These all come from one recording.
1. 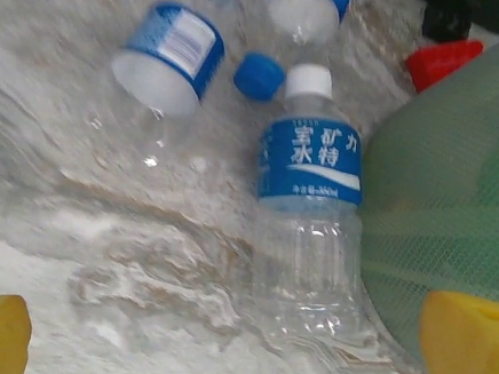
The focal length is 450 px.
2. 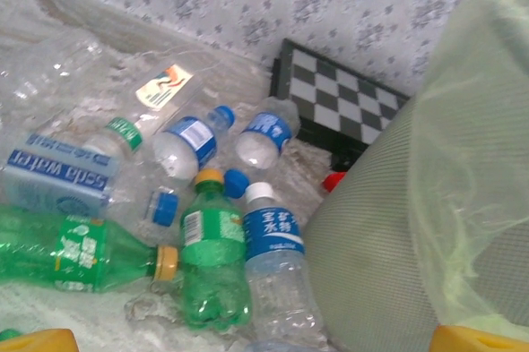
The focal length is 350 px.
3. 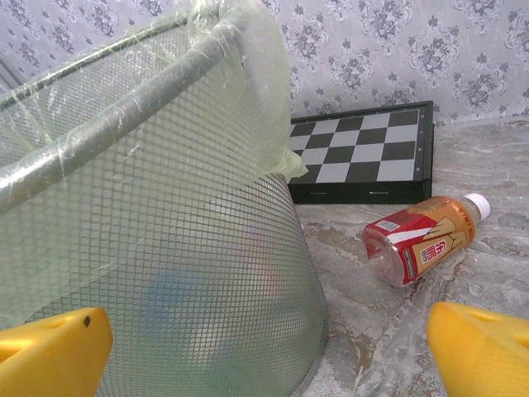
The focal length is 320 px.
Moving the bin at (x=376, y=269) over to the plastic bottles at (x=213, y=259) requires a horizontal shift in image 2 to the left.
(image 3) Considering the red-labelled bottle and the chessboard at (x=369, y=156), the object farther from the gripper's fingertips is the chessboard.
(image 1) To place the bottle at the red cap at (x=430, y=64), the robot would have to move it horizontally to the right in the image.
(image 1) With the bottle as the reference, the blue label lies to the left in the picture.
